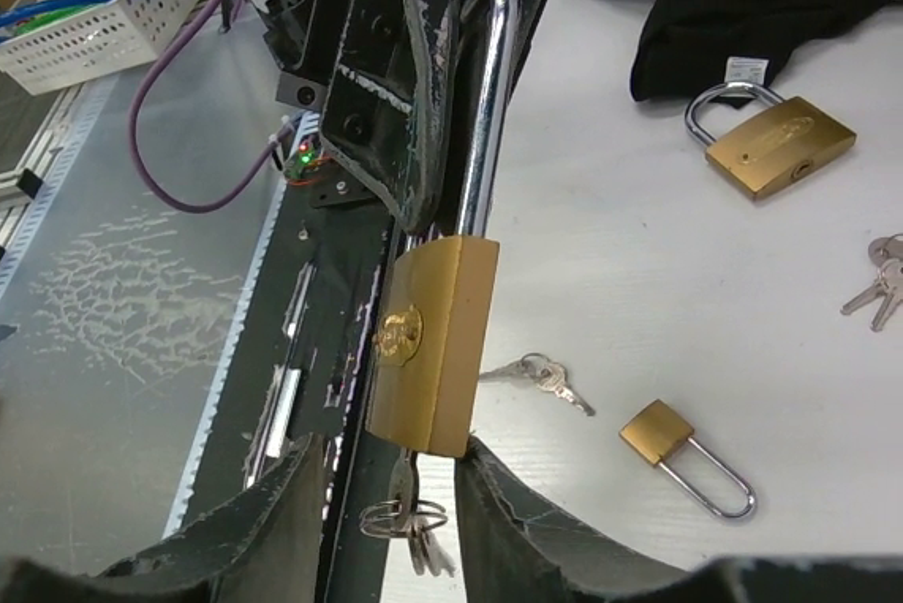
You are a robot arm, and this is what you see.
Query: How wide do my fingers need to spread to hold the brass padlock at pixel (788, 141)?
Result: 6.7cm
